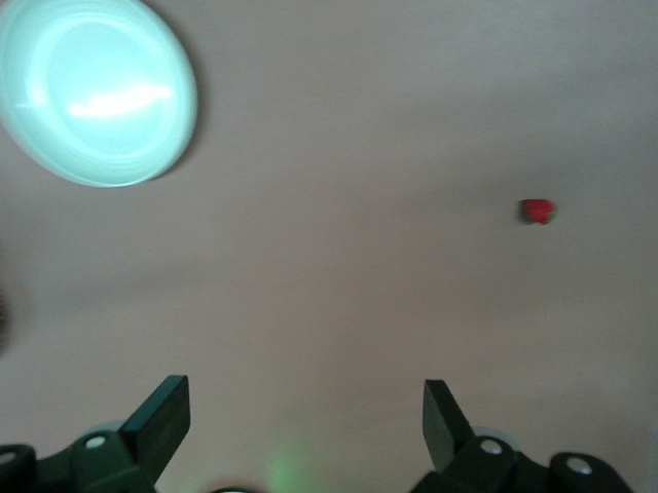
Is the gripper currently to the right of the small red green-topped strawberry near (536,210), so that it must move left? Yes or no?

No

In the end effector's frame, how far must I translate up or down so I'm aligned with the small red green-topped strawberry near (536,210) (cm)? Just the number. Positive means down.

-8.4

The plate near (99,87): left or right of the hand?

left

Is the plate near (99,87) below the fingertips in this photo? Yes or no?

No

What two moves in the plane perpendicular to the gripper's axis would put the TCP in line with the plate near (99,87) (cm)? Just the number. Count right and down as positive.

[-24.3, -21.5]

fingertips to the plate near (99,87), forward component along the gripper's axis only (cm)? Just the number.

28.3

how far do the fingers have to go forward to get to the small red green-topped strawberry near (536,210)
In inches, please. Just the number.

13.0

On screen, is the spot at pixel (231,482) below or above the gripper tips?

Below

